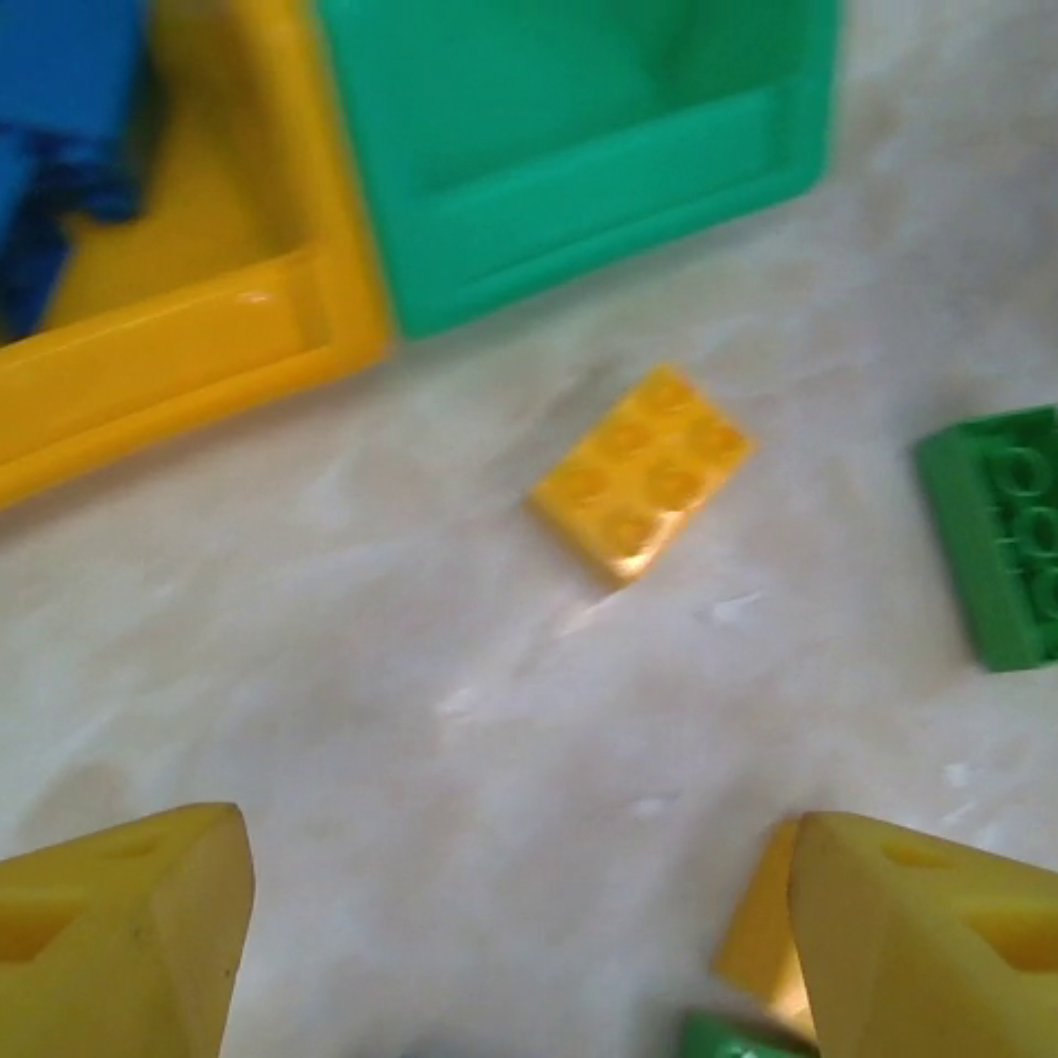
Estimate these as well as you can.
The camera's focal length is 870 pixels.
Input: Camera-to-yellow brick at (x=640, y=468) range, in meters? A rough figure will do.
Output: 0.20 meters
Input: Which is farther out, the yellow-orange bin or the green brick at (x=1030, y=536)?
Output: The green brick
Input: How far should the jaws open to grab the yellow brick at (x=640, y=468), in meters? A rough figure will do.
Output: 0.03 meters
Input: I'd like the real length of the yellow brick at (x=640, y=468), please. Give it in meters. A rough figure will do.
Output: 0.05 meters
